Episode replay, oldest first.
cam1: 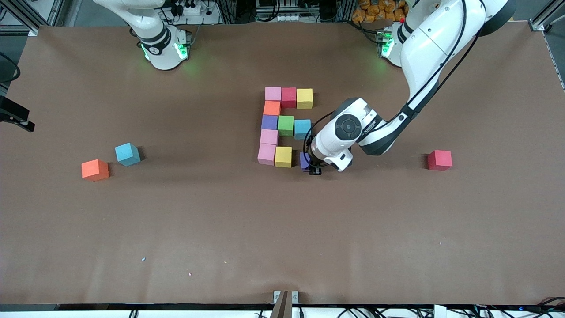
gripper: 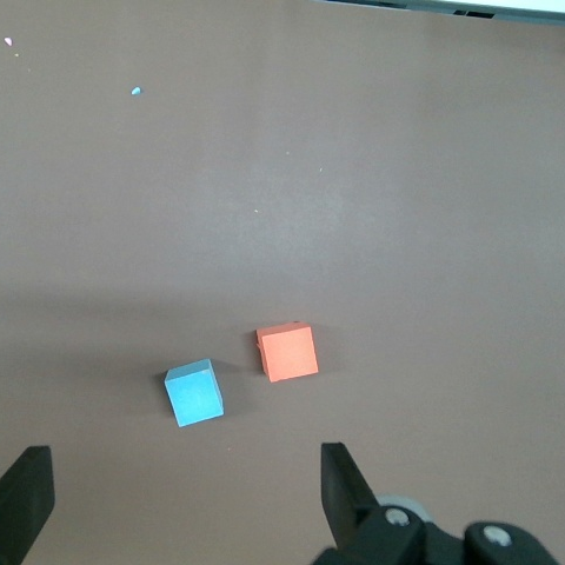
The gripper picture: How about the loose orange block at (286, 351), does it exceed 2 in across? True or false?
true
